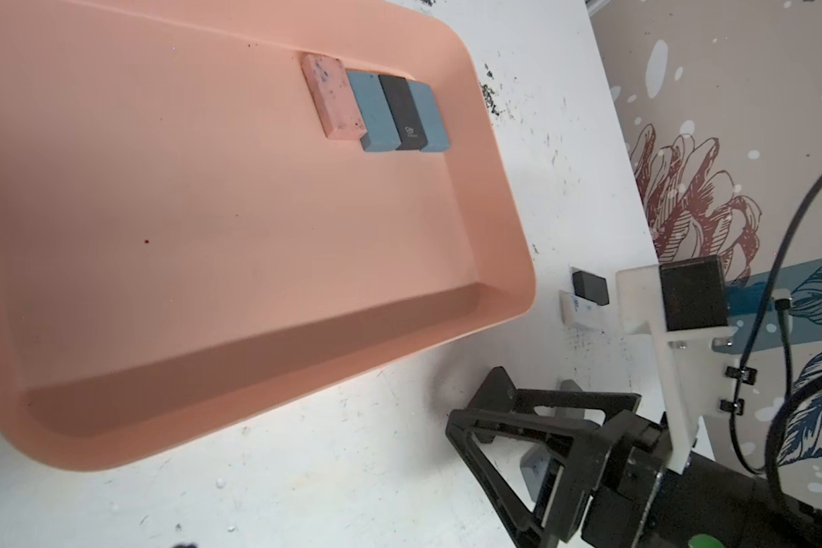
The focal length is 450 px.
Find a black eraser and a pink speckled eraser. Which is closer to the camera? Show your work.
Black eraser: pixel (396, 88), depth ≈ 29.5 cm
Pink speckled eraser: pixel (324, 71), depth ≈ 25.9 cm
Compare the depths: 25.9 < 29.5
Closer: pink speckled eraser
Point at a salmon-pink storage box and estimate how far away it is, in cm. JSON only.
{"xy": [199, 261], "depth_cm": 20.0}
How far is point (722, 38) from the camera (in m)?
0.545
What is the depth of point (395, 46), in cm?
29.6
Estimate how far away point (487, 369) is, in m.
0.313
